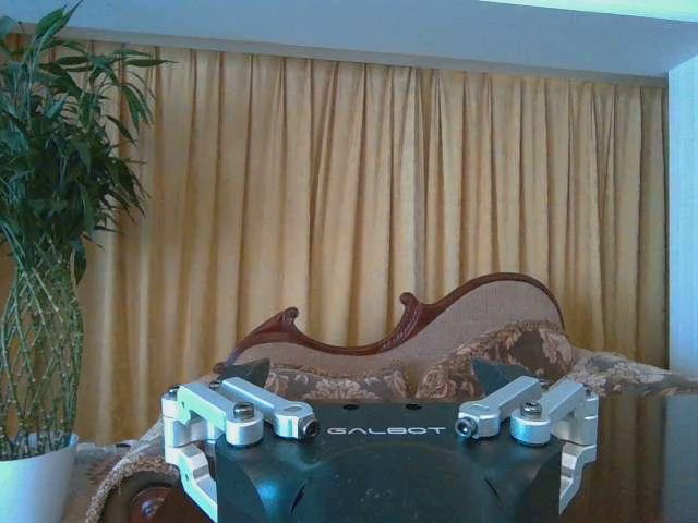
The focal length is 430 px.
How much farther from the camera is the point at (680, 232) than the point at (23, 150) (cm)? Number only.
72
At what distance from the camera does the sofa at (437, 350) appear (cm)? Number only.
200
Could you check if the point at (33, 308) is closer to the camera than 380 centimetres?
yes
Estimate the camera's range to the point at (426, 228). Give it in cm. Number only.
266
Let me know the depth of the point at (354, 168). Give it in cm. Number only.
259
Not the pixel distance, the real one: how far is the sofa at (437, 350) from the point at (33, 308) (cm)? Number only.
171
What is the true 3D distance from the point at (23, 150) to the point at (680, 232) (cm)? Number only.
312
